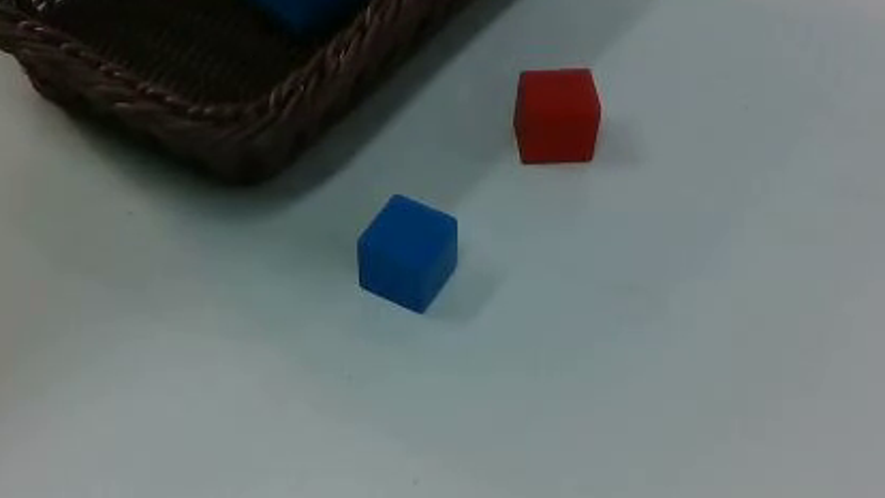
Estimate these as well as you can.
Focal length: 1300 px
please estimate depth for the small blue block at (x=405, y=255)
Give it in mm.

Around 485 millimeters

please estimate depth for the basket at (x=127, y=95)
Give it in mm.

Around 500 millimeters

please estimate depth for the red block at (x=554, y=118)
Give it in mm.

Around 536 millimeters

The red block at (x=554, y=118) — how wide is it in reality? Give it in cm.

Around 3.5 centimeters

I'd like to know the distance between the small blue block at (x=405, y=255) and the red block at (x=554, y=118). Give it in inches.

Around 4.0 inches

